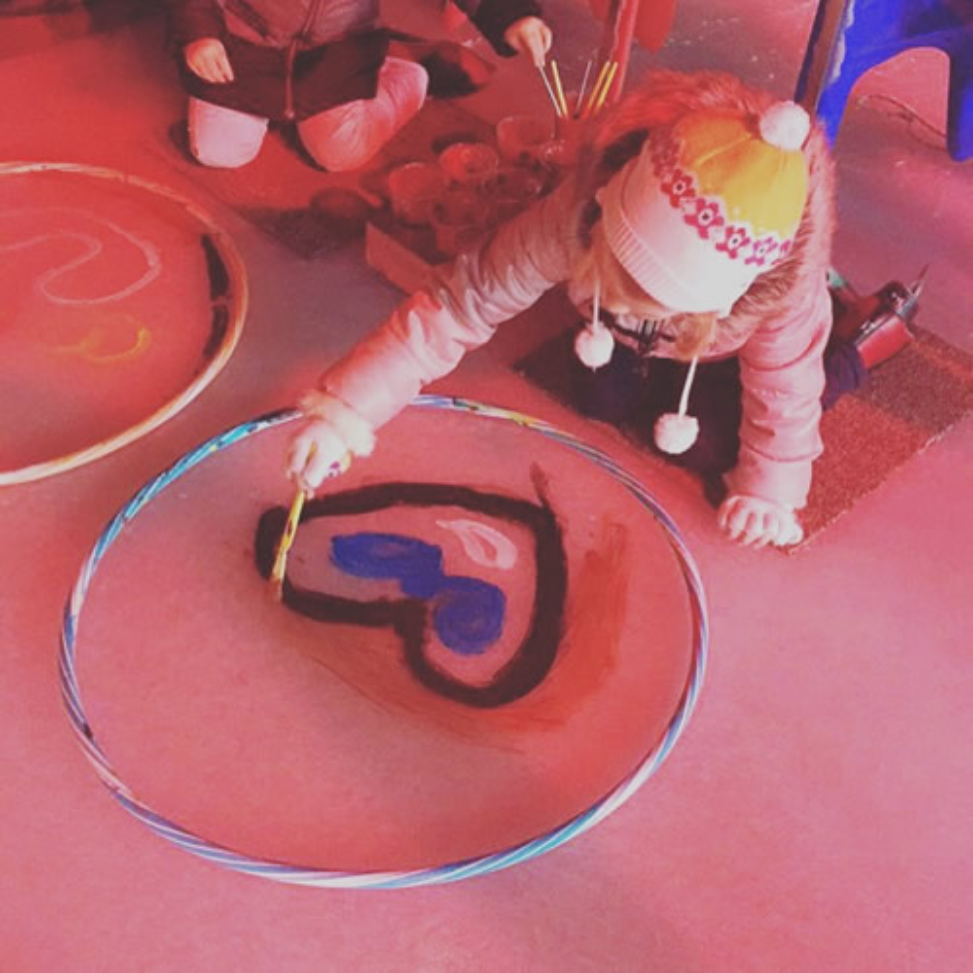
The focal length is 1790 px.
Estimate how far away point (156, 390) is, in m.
2.478
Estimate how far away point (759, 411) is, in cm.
223.5
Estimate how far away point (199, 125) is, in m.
2.883
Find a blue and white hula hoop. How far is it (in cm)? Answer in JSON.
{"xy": [411, 874], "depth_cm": 189.2}
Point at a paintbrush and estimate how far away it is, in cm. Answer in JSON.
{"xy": [292, 530], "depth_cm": 219.2}
